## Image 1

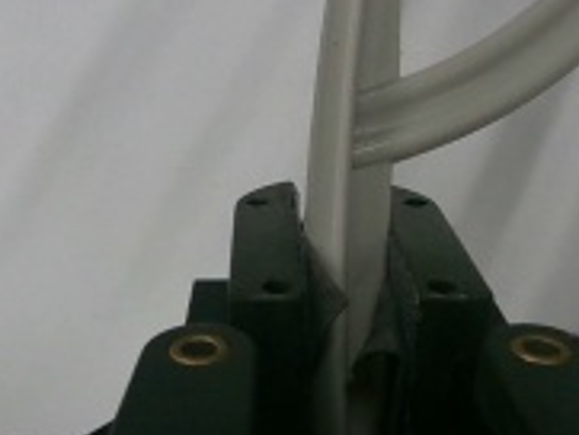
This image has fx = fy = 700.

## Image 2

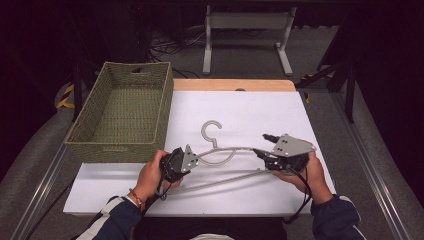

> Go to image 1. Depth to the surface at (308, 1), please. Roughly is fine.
20 cm.
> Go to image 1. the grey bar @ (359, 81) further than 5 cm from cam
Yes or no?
Yes.
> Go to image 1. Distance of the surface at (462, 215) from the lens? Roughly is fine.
16 cm.
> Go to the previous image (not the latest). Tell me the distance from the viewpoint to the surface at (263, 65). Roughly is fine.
20 cm.
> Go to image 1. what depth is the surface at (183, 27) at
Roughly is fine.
22 cm.
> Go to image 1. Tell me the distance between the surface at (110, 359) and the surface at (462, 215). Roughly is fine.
10 cm.
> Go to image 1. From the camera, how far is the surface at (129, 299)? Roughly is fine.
18 cm.
